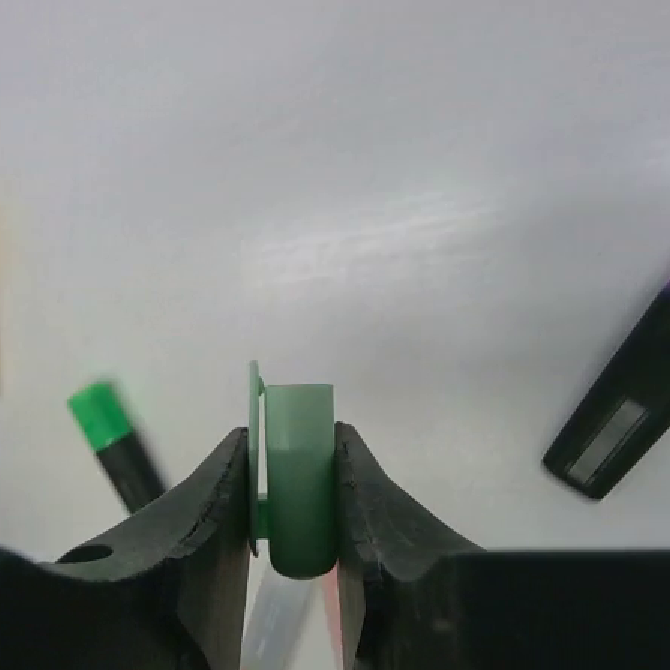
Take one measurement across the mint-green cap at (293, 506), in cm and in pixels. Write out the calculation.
Actual span ≈ 4.0 cm
Opposite edges: (290, 386), (295, 579)
Span in the image = sqrt((295 - 290)^2 + (579 - 386)^2) = 193 px
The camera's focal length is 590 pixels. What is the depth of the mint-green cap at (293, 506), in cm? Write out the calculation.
Distance = focal length * actual span / span in the image = 590 * 4.0 / 193 = 12.2 cm
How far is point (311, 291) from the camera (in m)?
0.250
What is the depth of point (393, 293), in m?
0.232
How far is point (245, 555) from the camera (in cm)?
12.8
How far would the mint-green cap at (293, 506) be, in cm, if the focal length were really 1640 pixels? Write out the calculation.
Distance = focal length * actual span / span in the image = 1640 * 4.0 / 193 = 34.0 cm
